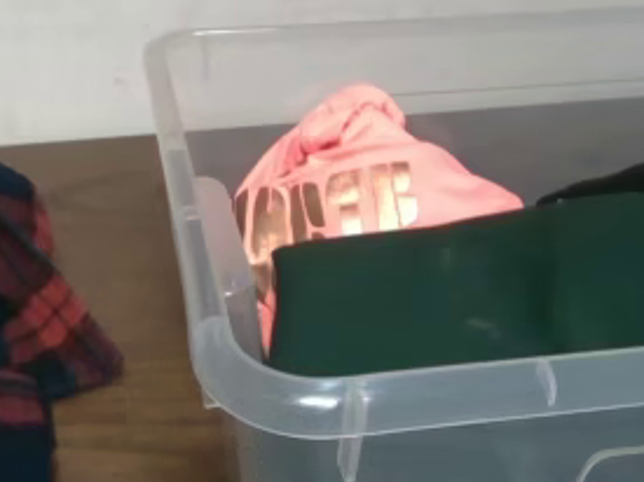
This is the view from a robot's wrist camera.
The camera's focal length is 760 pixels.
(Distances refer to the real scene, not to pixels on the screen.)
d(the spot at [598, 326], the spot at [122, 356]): 22.0 centimeters
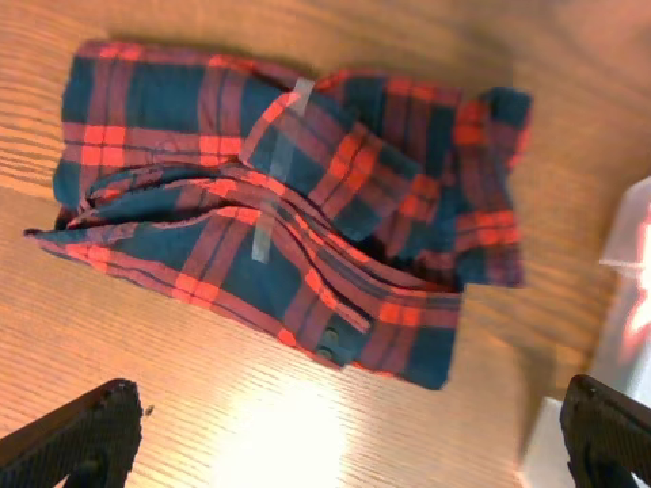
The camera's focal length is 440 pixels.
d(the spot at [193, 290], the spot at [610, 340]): 29.5 centimeters
